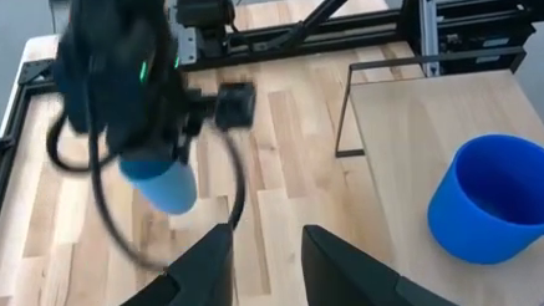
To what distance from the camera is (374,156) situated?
1.509ft

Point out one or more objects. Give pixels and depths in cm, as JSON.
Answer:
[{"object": "held cup", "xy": [162, 182], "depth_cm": 43.6}, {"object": "mug", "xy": [503, 197], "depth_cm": 38.9}]

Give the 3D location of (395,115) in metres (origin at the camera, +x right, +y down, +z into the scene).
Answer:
(0.144, -0.044, 0.495)

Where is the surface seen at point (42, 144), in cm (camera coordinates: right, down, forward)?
(-42.3, -1.6, 70.5)

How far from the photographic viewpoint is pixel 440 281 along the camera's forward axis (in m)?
0.374

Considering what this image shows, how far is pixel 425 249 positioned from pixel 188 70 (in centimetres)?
56.1

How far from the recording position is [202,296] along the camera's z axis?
65mm

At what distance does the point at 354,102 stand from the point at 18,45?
2588 millimetres

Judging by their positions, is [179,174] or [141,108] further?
[179,174]

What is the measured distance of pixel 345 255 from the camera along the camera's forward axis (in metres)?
0.086

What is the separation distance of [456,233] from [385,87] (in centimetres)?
22.6

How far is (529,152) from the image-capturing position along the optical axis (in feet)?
1.161

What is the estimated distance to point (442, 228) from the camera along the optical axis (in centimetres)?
37.4

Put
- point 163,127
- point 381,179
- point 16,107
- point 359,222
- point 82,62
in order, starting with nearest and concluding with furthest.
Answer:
point 82,62, point 163,127, point 381,179, point 359,222, point 16,107

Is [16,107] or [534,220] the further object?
[16,107]

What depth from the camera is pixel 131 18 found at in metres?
0.272

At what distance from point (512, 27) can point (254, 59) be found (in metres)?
0.466

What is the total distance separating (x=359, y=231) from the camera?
56.3 centimetres
